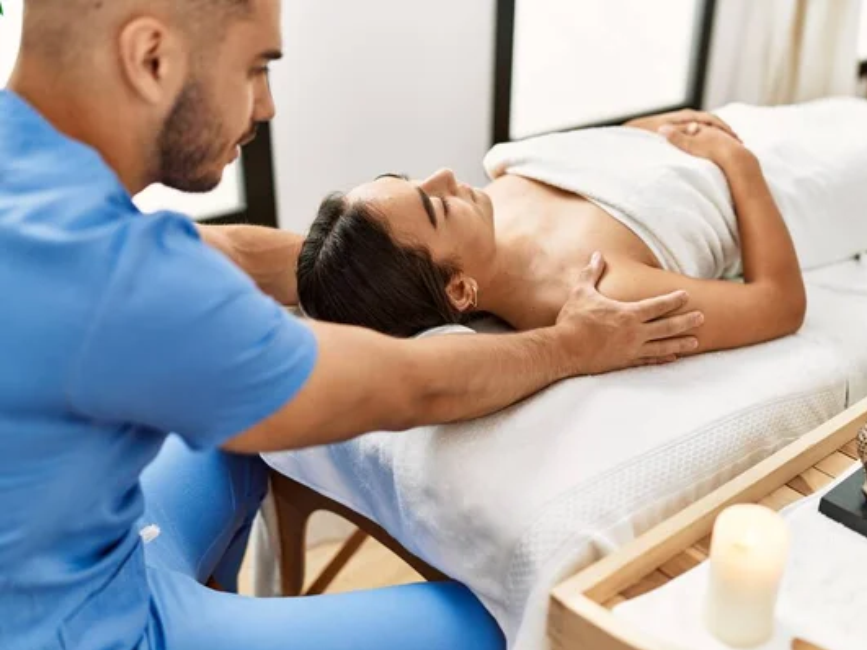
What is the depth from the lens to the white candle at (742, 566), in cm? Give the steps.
Opposite edges: (758, 504), (732, 647)
True size parallel to the image plane ≈ 13.9 cm
Size in pixels = √((758 - 732)² + (647 - 504)²) = 145 px
Focal length ≈ 970 px
Distance = focal length × true size / size in pixels = 970 × 13.9 / 145 = 93.0 cm
